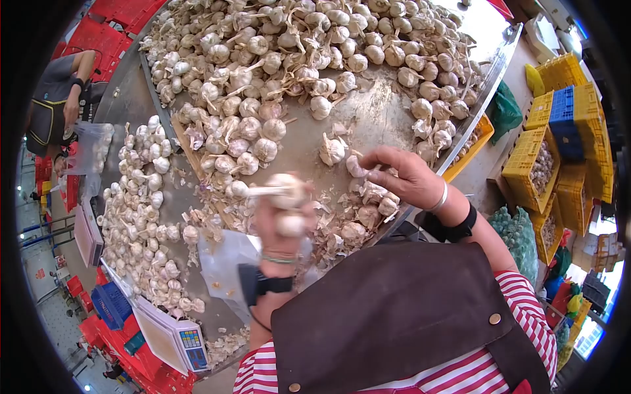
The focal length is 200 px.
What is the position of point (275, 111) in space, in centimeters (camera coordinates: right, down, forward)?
(-10.4, -19.0, 40.3)

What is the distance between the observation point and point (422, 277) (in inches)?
7.40

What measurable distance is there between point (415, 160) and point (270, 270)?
27.7 centimetres

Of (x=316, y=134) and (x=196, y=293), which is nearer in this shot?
(x=316, y=134)

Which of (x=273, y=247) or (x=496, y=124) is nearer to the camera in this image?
(x=273, y=247)

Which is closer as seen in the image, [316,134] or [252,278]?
[252,278]

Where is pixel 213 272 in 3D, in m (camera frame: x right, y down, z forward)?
(-0.305, 0.207, 0.474)

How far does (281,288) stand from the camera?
322 millimetres

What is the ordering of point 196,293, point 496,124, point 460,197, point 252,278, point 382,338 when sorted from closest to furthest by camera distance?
point 382,338, point 460,197, point 252,278, point 196,293, point 496,124

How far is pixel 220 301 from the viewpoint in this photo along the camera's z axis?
1.706 feet

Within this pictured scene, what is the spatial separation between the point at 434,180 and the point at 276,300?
30.8 centimetres

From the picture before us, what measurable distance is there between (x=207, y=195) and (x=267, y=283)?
0.970 ft

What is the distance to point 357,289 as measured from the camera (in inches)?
8.39

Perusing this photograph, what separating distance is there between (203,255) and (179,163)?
27.9cm

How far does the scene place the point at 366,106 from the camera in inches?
16.87

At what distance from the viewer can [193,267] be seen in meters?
0.501

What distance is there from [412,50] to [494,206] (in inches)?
57.24

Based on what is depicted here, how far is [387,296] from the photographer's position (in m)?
0.189

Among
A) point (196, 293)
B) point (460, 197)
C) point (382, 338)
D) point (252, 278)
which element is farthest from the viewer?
point (196, 293)

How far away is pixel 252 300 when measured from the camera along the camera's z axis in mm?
283

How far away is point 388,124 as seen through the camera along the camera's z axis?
1.411 feet

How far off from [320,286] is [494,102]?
5.370 ft

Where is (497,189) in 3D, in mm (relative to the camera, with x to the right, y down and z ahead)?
(1320, -69, 1100)
